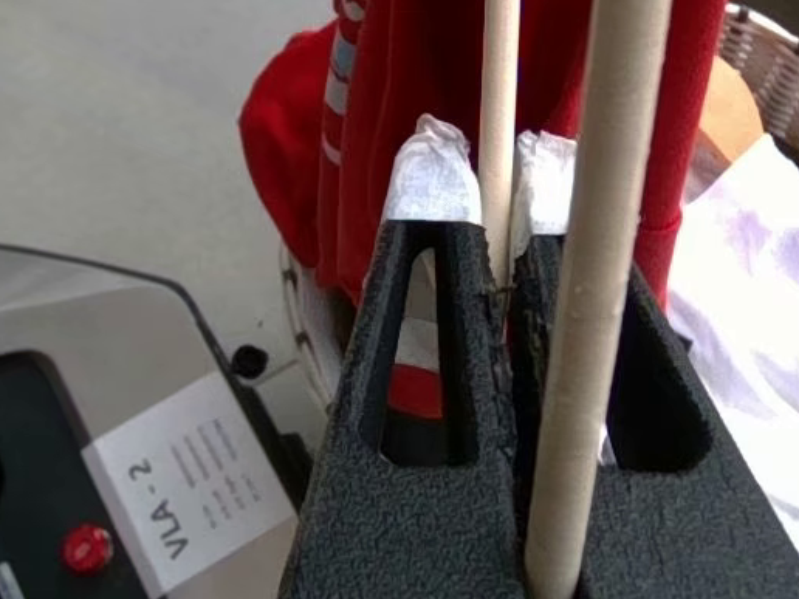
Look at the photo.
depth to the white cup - not in view
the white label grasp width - 10 centimetres
